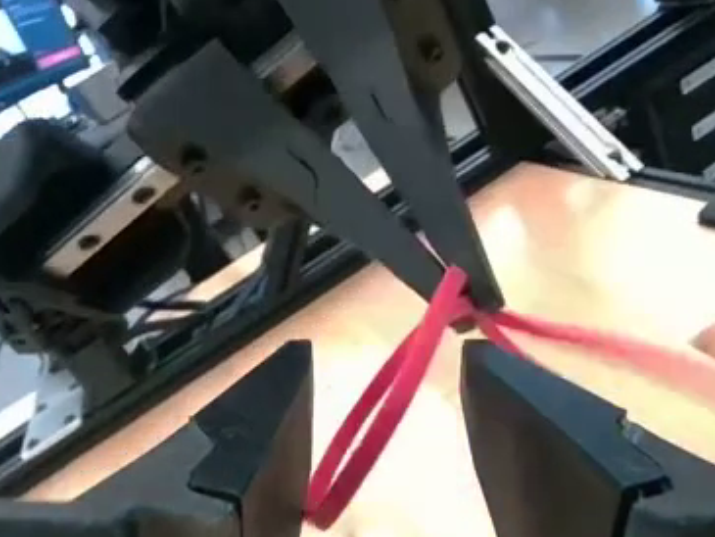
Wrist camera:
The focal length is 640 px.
**Question:** Between the point at (277, 438) and the point at (480, 169), how far is it in centimeters? Leave out the unit.
**Answer:** 46.0

**Question:** I'm trying to figure out if the point at (480, 169) or the point at (65, 304) is closer to the camera. Which?
**Answer:** point at (65, 304)

**Question:** Find the real distance, not the image one, between the point at (65, 304) and the point at (582, 149). In centimeters, please. Leave out the unit.
**Answer:** 36.5

**Question:** Estimate the camera's range to the point at (161, 51). In centimeters, please. Leave out the unit.
**Answer:** 14.5

**Question:** What's the z-distance of the point at (621, 320) from the camera in centimeters? Leave out the unit.
**Answer:** 31.1

**Question:** Tell me the distance between the camera and the point at (277, 438). In centimeters, please. Leave out the unit.
**Answer:** 7.0

